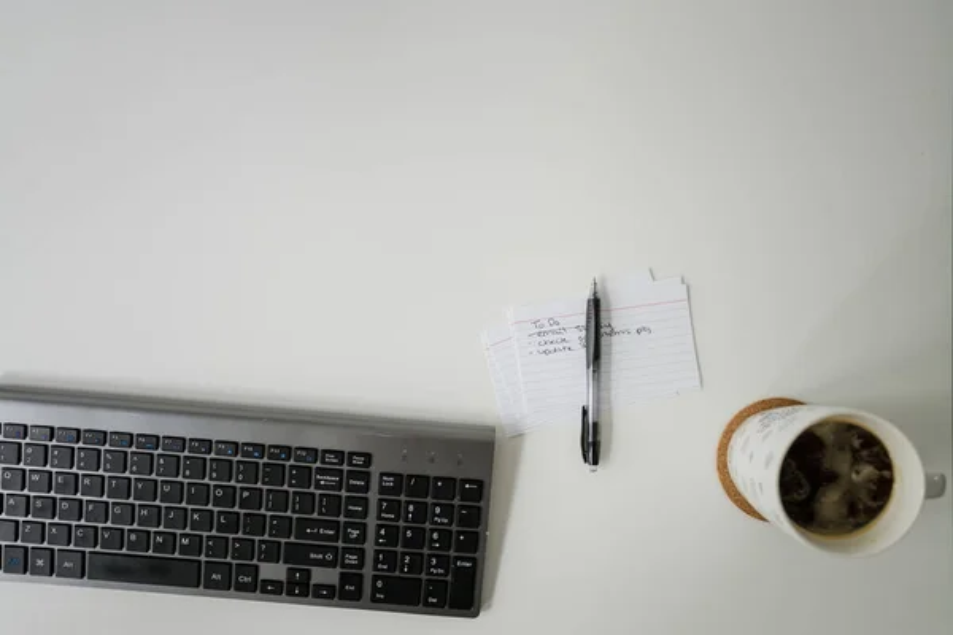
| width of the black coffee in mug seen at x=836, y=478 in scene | 2.8 inches. |
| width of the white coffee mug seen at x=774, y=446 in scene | 3.5 inches. |
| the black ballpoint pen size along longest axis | 5.3 inches. |
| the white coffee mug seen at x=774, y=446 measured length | 5.3 inches. |
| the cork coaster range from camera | 27.7 inches. |
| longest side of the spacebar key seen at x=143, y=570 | 3.0 inches. |
